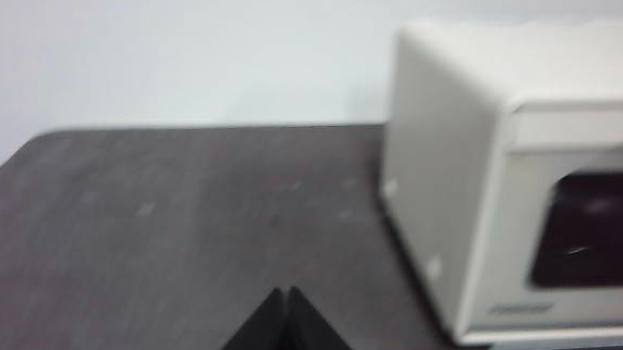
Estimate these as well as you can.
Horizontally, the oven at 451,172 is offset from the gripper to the right.
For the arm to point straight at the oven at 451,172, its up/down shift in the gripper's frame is 35 mm down.
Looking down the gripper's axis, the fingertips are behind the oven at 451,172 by 197 mm.
